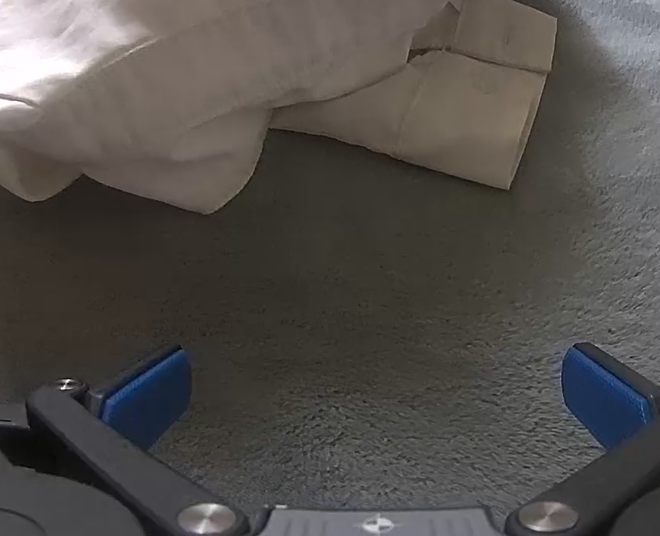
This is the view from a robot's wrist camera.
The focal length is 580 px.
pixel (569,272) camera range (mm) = 196
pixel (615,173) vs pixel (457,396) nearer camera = pixel (457,396)
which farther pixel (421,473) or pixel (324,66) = pixel (324,66)
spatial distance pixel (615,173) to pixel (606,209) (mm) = 20
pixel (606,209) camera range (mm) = 207
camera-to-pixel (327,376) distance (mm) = 187
